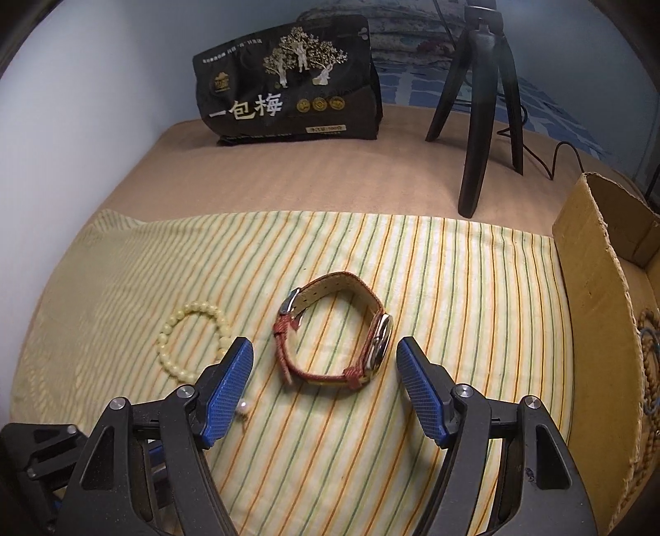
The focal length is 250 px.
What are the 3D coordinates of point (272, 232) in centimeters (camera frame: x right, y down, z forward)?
(-3.9, -3.0, 18.3)

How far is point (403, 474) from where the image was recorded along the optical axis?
0.08 m

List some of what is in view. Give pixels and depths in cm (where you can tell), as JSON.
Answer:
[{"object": "open cardboard box", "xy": [594, 309]}, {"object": "black tripod", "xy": [483, 103], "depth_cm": 12.6}, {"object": "black snack bag", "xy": [289, 78], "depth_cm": 21.9}, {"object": "red-strap wristwatch", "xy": [334, 330], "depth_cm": 13.3}]

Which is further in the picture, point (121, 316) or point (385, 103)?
point (385, 103)

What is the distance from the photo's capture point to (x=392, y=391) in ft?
0.36

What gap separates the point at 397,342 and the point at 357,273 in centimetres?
4.8

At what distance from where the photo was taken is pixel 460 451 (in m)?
0.05

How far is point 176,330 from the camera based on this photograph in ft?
0.49

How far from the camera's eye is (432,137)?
0.24 metres

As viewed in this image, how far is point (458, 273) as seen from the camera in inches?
5.47

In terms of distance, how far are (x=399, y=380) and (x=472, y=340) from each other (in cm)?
4.5

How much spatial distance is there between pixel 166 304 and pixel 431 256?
0.19 m

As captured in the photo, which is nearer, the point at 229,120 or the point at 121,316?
the point at 121,316

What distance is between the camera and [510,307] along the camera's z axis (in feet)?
0.39

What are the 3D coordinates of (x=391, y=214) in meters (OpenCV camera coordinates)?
(0.049, -0.043, 0.179)

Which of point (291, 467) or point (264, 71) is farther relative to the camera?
point (264, 71)

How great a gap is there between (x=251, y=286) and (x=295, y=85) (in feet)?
0.74

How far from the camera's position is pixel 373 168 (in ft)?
0.72
